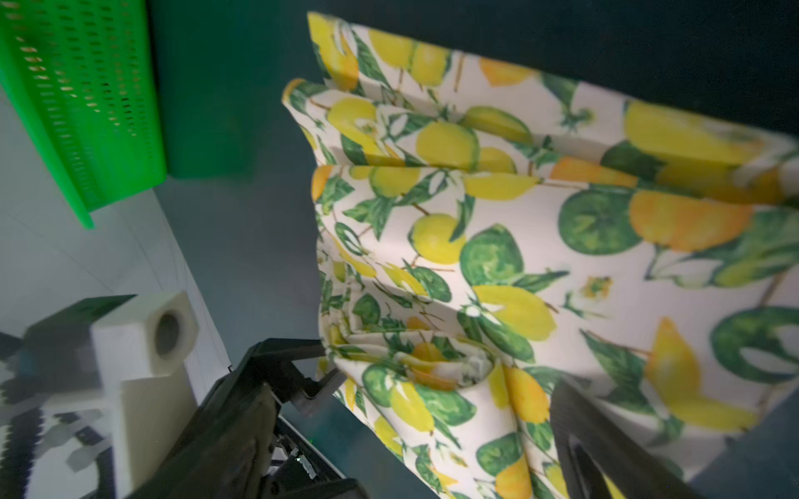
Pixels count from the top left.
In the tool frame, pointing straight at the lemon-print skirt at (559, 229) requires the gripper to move up.
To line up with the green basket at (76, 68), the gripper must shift left.
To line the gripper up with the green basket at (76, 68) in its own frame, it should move 0.268 meters to the left and 0.103 meters up.
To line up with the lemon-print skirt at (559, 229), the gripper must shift right.
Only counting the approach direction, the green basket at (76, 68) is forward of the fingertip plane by 0.205 meters.
